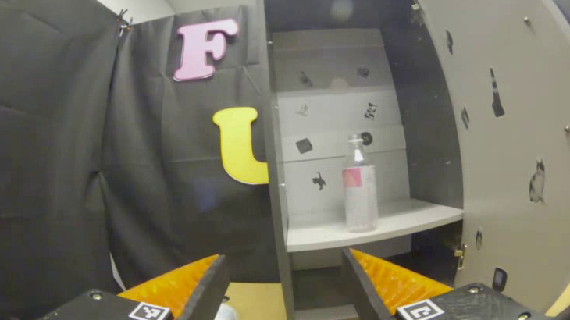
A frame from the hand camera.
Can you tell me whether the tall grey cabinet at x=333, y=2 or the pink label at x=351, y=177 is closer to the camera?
the pink label
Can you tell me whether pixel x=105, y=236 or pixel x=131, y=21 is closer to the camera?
pixel x=105, y=236
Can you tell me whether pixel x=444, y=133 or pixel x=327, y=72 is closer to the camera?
pixel x=444, y=133
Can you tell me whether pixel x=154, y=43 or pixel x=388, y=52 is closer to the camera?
pixel x=388, y=52
